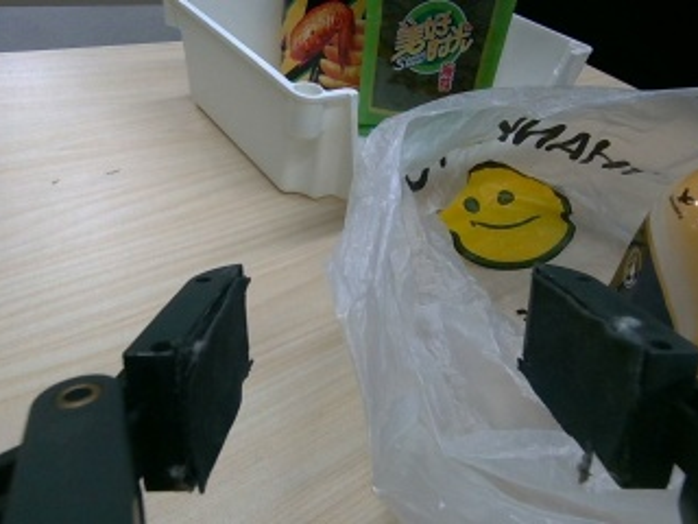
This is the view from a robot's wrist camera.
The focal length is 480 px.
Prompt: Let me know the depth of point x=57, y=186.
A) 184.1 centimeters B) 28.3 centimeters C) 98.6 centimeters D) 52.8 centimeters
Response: B

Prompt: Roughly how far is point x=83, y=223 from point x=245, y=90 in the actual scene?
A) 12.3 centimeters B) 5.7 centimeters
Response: A

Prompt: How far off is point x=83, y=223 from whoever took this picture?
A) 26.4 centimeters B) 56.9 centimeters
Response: A

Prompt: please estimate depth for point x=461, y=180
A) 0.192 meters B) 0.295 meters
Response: B

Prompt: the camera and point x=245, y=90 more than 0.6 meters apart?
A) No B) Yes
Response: A

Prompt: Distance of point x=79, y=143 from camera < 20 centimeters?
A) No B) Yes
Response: A

